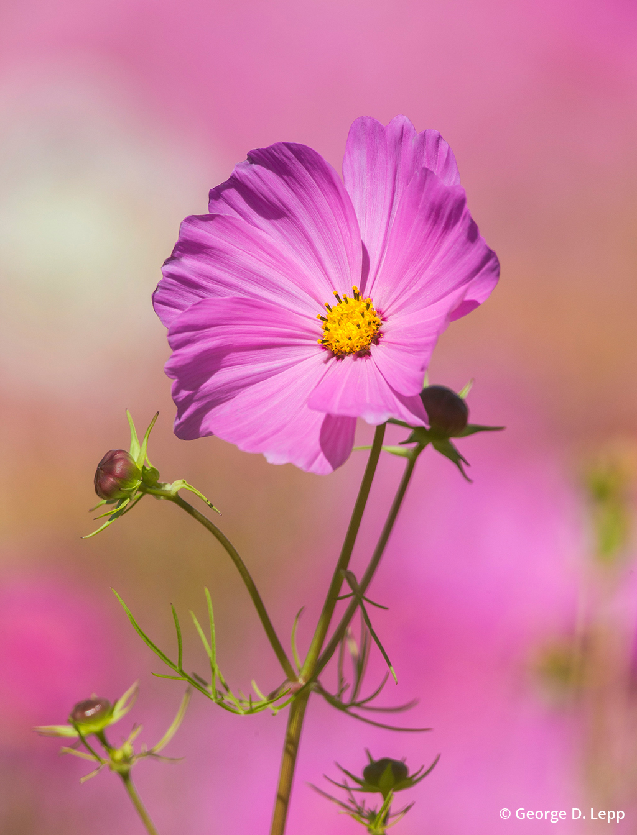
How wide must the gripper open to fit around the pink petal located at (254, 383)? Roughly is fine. ~41 millimetres
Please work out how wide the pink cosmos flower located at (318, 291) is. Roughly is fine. ~76 millimetres
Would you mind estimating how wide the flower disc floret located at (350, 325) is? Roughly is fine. ~13 millimetres
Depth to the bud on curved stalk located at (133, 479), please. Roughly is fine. ~203 millimetres
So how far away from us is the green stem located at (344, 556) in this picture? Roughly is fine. ~197 millimetres
